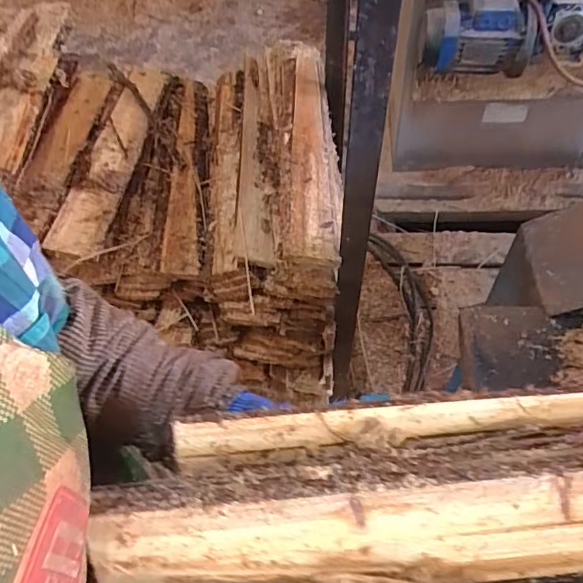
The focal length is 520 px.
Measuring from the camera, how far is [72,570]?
0.892 feet

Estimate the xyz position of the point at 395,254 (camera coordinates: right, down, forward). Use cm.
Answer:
(32.9, -11.6, 164.6)

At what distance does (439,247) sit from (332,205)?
2.949ft

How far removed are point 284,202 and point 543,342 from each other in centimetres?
41.1

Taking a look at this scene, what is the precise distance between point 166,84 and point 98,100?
141 millimetres

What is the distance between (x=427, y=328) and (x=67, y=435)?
128.3cm

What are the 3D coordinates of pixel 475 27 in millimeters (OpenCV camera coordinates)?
(392, -562, 1118)

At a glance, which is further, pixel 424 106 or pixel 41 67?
pixel 424 106

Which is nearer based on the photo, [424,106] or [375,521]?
[375,521]

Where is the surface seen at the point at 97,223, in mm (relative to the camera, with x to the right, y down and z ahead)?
(-298, -104, 795)

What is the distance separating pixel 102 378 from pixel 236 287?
1.369 ft

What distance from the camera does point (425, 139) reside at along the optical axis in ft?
5.410

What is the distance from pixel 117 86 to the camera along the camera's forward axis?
102.1 cm

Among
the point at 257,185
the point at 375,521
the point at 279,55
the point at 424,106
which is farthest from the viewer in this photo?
the point at 424,106

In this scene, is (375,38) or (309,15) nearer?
(375,38)

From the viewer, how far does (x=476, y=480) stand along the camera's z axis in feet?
1.103

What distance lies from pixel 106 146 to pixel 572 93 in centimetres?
123.2

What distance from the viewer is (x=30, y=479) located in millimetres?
229

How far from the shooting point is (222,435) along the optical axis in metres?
0.366

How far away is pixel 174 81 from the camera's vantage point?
3.616ft

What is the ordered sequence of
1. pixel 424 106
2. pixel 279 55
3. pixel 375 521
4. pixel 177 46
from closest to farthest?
pixel 375 521 → pixel 279 55 → pixel 424 106 → pixel 177 46

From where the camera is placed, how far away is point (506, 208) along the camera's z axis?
1.659 m

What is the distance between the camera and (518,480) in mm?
337
